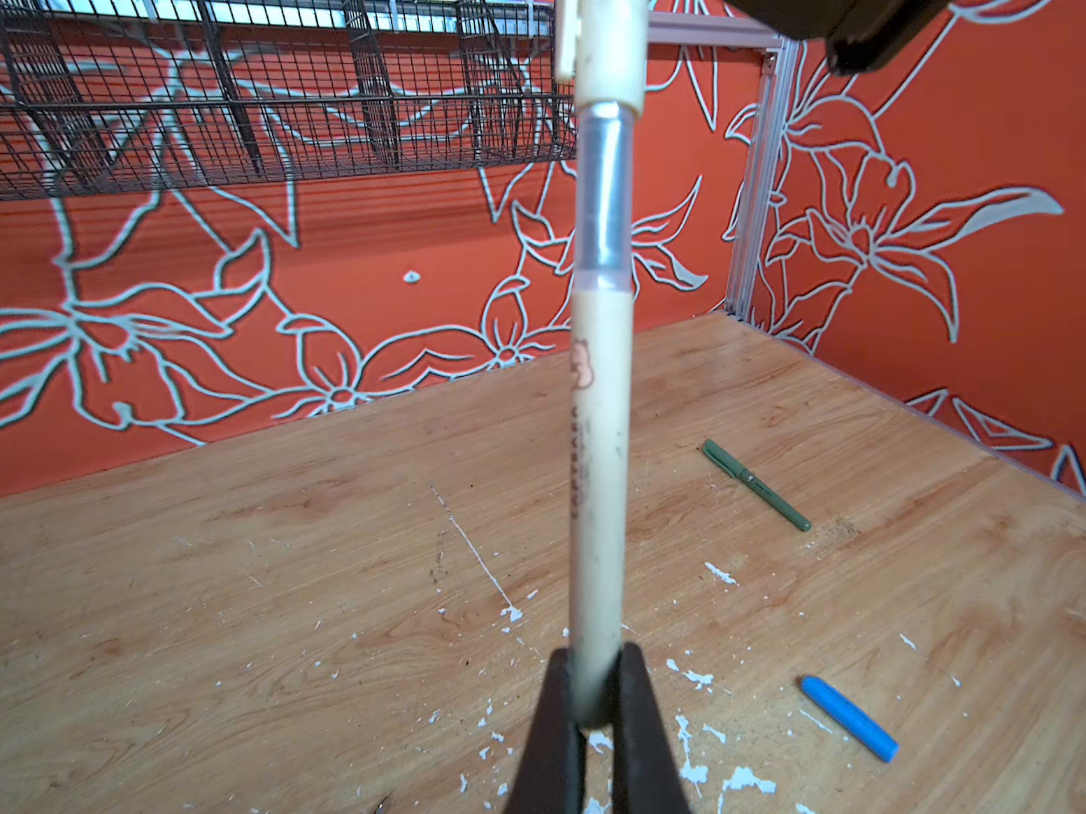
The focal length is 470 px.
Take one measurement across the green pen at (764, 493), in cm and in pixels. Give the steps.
Physical span ≈ 13.3 cm
Opposite edges: (704, 444), (809, 530)
Span in pixels = sqrt((809 - 704)^2 + (530 - 444)^2) = 136 px
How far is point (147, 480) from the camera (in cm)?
49.5
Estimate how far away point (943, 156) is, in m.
0.57
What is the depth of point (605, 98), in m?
0.07
